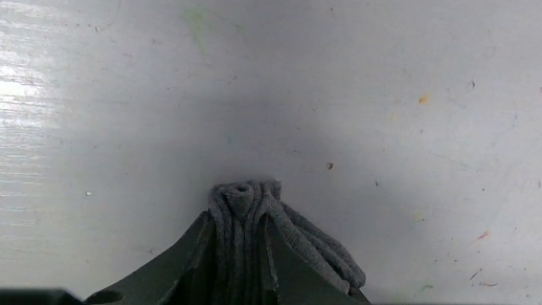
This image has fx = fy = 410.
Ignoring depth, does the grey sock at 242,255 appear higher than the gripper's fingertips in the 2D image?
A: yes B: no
B
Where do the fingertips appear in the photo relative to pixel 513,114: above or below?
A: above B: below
B
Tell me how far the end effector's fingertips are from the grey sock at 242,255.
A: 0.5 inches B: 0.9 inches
A
